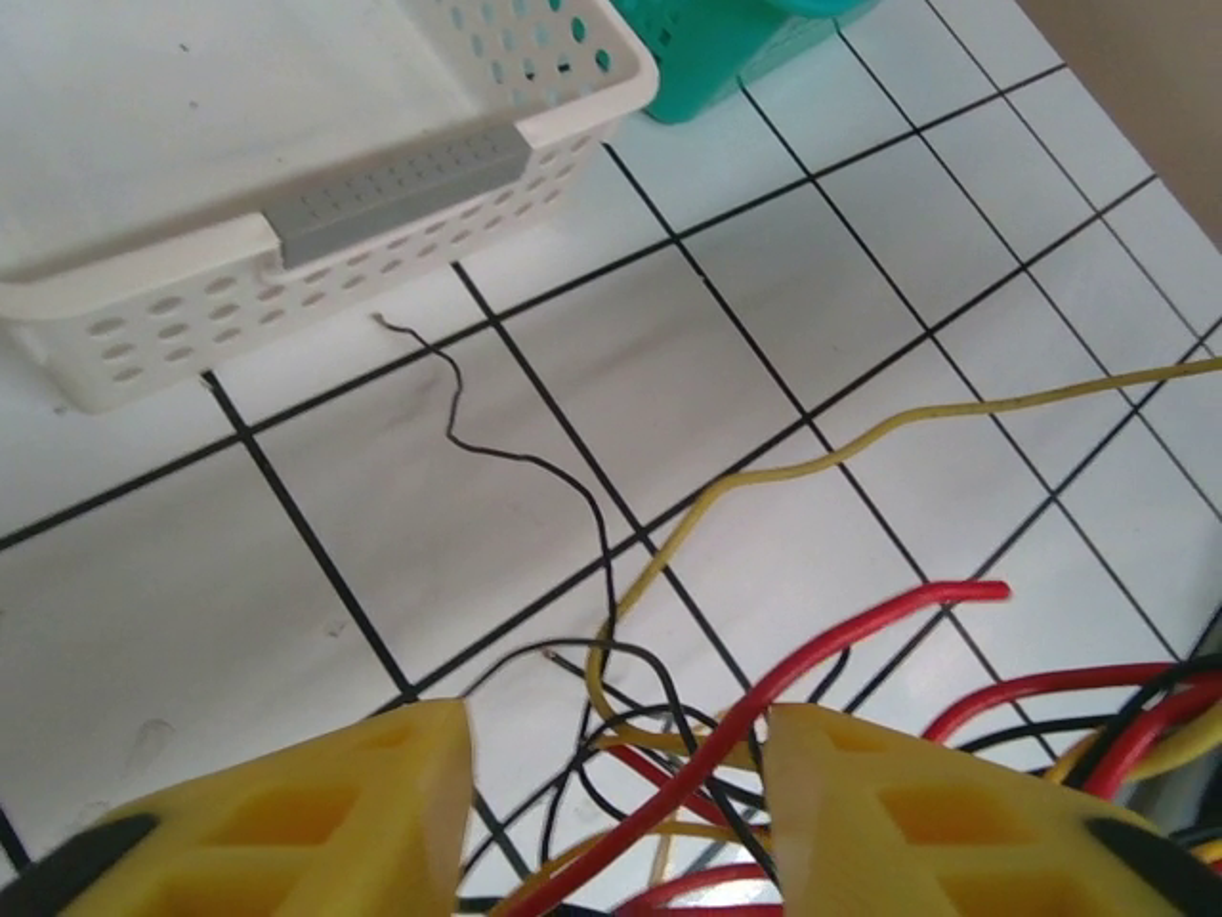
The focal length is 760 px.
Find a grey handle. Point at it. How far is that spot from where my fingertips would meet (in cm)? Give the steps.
Where the fingertips would meet: pixel (618, 738), depth ≈ 9.4 cm
Grey handle: pixel (319, 220), depth ≈ 18.8 cm
Forward = object depth - fingertip depth = 18.8 - 9.4 = 9.4 cm
Right of the fingertips ≈ -7.4 cm
Down from the fingertips ≈ -9.5 cm
Distance = √(forward² + right² + down²) = √(9.4² + (-7.4)² + (-9.5)²) = 15.3 cm
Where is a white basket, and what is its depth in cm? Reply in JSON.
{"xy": [226, 170], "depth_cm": 27.2}
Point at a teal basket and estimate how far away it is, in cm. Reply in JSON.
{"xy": [711, 46], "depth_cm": 30.4}
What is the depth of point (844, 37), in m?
0.443
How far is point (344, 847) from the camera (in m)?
0.061
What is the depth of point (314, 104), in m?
0.295
